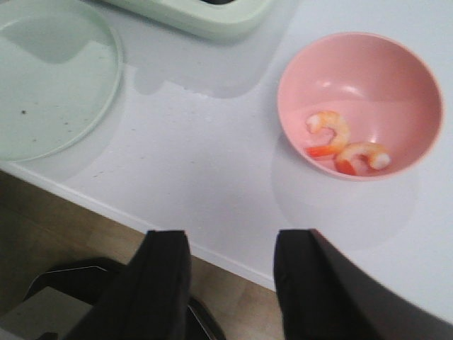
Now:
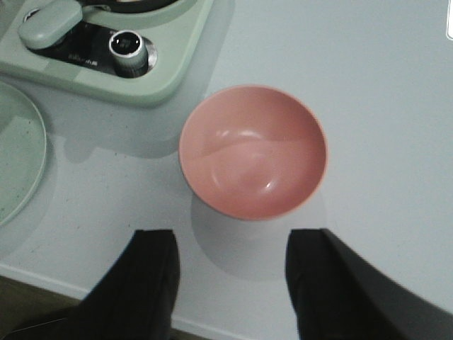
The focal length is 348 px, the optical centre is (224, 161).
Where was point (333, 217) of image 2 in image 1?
[419, 184]
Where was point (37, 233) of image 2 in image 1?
[102, 159]
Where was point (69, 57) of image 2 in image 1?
out of view
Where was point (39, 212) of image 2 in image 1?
[105, 138]
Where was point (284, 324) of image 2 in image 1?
hidden
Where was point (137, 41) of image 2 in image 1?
out of view
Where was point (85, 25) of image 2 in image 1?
out of view
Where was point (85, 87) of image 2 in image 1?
[167, 9]
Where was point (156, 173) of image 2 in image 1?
[226, 114]
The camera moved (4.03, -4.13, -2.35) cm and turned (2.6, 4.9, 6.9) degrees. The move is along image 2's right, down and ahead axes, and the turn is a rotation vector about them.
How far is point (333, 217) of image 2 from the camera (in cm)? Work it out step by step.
Match in image 1: (419, 184)
Lens distortion: small
Without the rotation = (419, 184) rotated by (-2.6, -4.9, -6.9) degrees = (384, 178)
Shift in x = 384 - 333 = 51 px
Pixels from centre = 384 - 224 = 160 px
Depth = (focal length * move right - pixels from centre * move ahead) / shift = (348 * 4.03 - 160 * (-2.35)) / 51 = (1402.44 - (-376)) / 51 = 1778.44 / 51 = 34.9 cm
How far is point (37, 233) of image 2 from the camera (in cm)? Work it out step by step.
Match in image 1: (102, 159)
Lens distortion: small
Without the rotation = (102, 159) rotated by (-2.6, -4.9, -6.9) degrees = (69, 192)
Shift in y = 192 - 233 = -41 px
Pixels from centre = 192 - 161 = 31 px
Depth = (focal length * move down - pixels from centre * move ahead) / shift = (348 * (-4.13) - 31 * (-2.35)) / (-41) = (-1437.24 - (-72.85)) / (-41) = -1364.39 / (-41) = 33.3 cm
